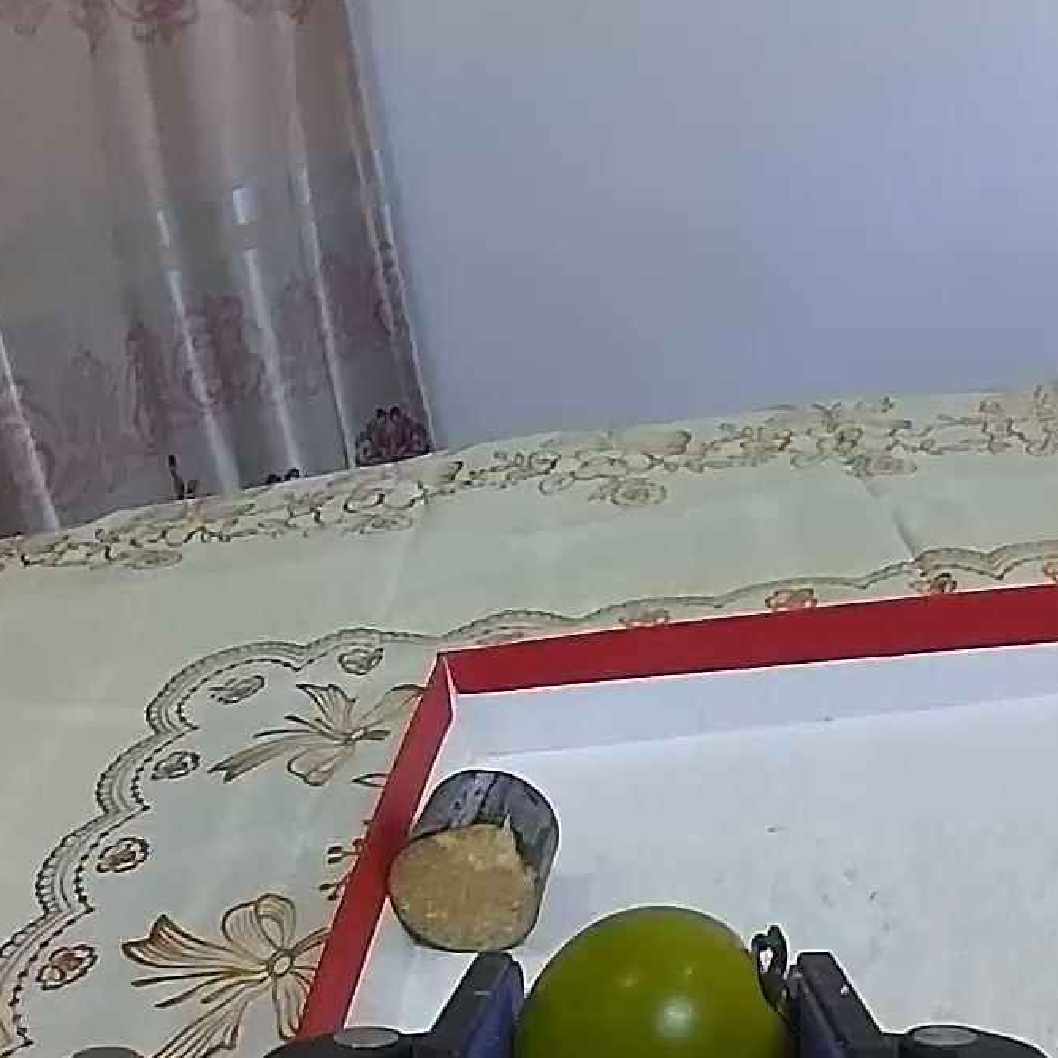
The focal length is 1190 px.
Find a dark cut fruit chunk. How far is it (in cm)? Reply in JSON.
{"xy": [474, 862], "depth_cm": 25.3}
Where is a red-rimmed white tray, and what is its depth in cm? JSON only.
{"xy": [1028, 805], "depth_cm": 29.4}
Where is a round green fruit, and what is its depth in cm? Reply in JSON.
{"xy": [650, 1041], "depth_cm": 12.3}
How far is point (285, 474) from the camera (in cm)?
123.2
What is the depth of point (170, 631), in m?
0.47
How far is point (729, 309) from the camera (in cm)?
118.2
